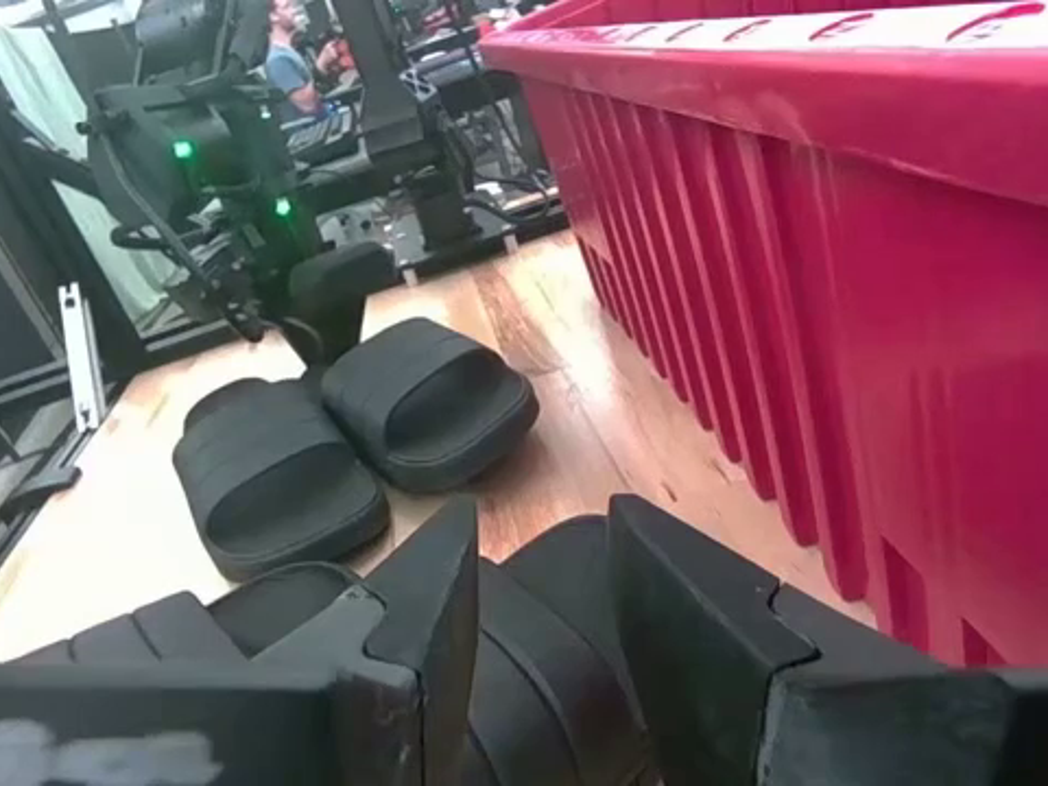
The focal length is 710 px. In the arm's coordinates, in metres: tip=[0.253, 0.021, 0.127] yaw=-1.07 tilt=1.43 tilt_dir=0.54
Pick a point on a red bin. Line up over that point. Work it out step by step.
Red bin: at (865, 184)
Going straight down, the gripper lands: below the image
Error right in the image ≈ 0.073 m
Error up in the image ≈ 0.056 m
Image right, in the arm's axes = (cos(yaw), sin(yaw)) = (cos(-1.07), sin(-1.07)) = (0.480, -0.877)
Image up, in the arm's axes = (-sin(yaw), cos(yaw)) = (0.877, 0.480)
Move = error right × image right + error up × image up = 0.073 × (0.480, -0.877) + 0.056 × (0.877, 0.480) = (0.084, -0.037) m
Goal = tip + move = (0.253, 0.021) + (0.084, -0.037) = (0.337, -0.016) m
Length of the move = √(0.084² + (-0.037)²) = 0.092 m
Lined up already (within 0.02 m)? 0.092 ≥ 0.02, so no
